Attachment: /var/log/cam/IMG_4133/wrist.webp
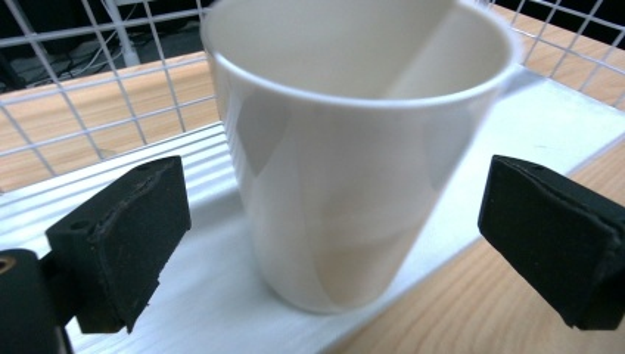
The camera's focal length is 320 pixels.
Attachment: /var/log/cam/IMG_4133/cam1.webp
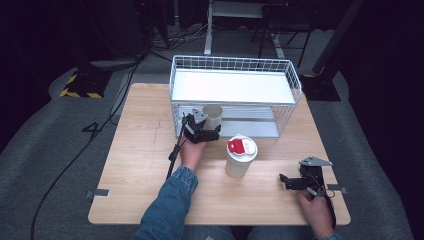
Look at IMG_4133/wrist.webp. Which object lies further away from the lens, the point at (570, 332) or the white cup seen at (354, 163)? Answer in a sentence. It would be the point at (570, 332).
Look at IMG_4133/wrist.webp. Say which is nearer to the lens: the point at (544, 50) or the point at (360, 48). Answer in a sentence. The point at (360, 48) is closer.
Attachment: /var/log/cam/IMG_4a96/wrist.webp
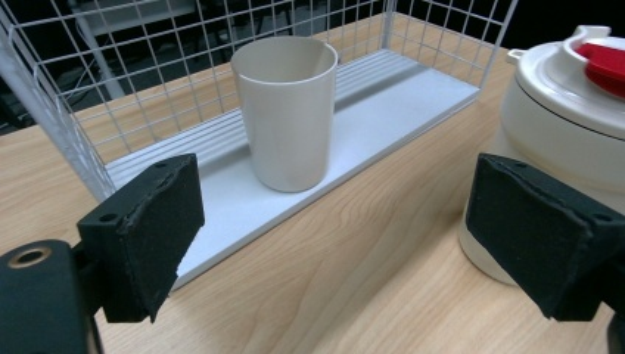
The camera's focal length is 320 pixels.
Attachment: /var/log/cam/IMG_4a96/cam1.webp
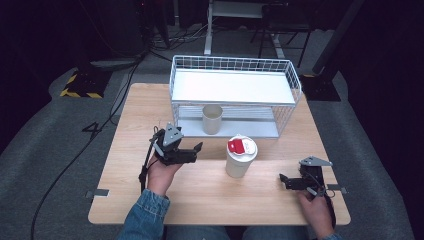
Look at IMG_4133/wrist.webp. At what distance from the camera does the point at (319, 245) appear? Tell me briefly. Approximately 9.2 cm.
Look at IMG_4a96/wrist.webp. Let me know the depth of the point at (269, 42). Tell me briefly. Looks like 23.7 cm.
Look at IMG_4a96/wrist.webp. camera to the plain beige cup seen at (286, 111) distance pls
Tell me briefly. 20.7 cm, roughly.
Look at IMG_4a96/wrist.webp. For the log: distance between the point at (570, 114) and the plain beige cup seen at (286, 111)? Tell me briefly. Roughly 14.9 cm.
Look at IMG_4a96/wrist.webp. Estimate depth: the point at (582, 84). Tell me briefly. Maybe 14.6 cm.
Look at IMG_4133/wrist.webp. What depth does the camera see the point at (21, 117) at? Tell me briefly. 22.9 cm or so.
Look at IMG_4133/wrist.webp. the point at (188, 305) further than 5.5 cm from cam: Yes.
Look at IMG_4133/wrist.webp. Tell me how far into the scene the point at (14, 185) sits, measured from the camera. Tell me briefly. Somewhere near 18.5 cm.
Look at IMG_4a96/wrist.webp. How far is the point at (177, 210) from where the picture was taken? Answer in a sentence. It's 8.5 cm away.
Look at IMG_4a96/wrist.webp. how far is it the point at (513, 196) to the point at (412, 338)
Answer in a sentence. I get 15.5 cm.
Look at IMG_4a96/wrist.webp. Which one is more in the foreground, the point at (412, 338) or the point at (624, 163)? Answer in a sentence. The point at (624, 163) is closer.
